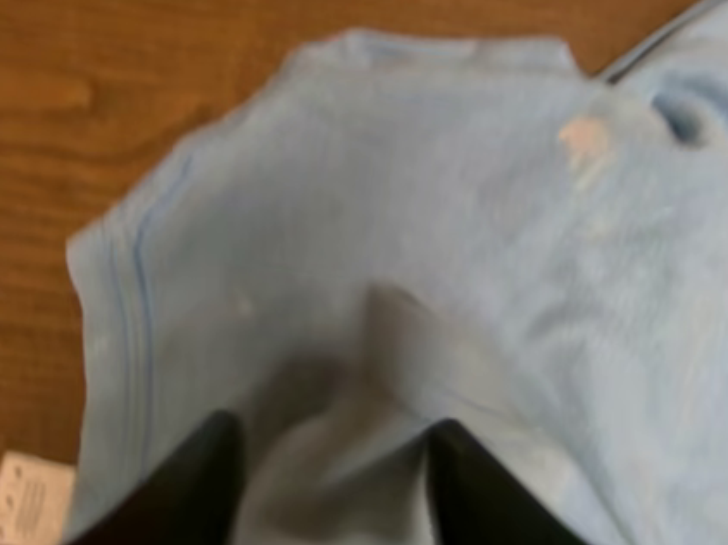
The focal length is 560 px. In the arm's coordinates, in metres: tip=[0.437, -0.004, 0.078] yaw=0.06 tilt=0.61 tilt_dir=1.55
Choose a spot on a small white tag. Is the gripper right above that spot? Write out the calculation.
Small white tag: pixel (33, 490)
Where the gripper would land: (322, 392)
Error right in the image ≈ -0.087 m
Error up in the image ≈ -0.031 m
Image right, in the arm's axes = (cos(yaw), sin(yaw)) = (cos(0.06), sin(0.06)) = (0.998, 0.060)
Image up, in the arm's axes = (-sin(yaw), cos(yaw)) = (-0.060, 0.998)
Move = error right * image right + error up * image up = -0.087 * (0.998, 0.060) + (-0.031) * (-0.060, 0.998) = (-0.085, -0.036) m
Target = tip + move = (0.437, -0.004) + (-0.085, -0.036) = (0.352, -0.040) m
Distance to move = sqrt((-0.085)^2 + (-0.036)^2) = 0.092 m
Lined up (within 0.02 m)? 0.092 >= 0.02, so no
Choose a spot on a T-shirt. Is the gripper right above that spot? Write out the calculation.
T-shirt: pixel (623, 218)
Where the gripper would land: (322, 392)
Error right in the image ≈ 0.092 m
Error up in the image ≈ 0.054 m
Image right, in the arm's axes = (cos(yaw), sin(yaw)) = (cos(0.06), sin(0.06)) = (0.998, 0.060)
Image up, in the arm's axes = (-sin(yaw), cos(yaw)) = (-0.060, 0.998)
Move = error right * image right + error up * image up = 0.092 * (0.998, 0.060) + 0.054 * (-0.060, 0.998) = (0.089, 0.059) m
Target = tip + move = (0.437, -0.004) + (0.089, 0.059) = (0.526, 0.055) m
Distance to move = sqrt(0.089^2 + 0.059^2) = 0.107 m
Lined up (within 0.02 m)? 0.107 >= 0.02, so no
